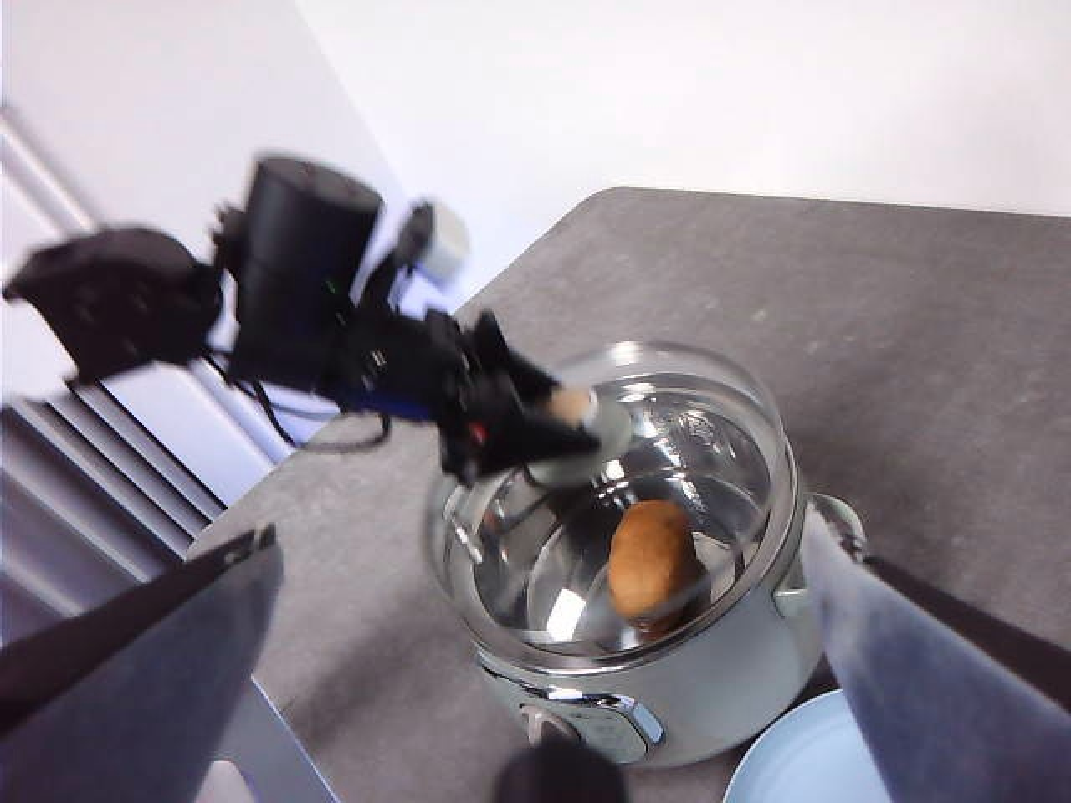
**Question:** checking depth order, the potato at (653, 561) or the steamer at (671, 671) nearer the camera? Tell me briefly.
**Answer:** Closer: the steamer

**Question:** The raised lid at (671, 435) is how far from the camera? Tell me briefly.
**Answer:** It's roughly 554mm from the lens.

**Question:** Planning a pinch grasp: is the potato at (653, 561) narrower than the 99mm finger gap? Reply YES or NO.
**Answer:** YES

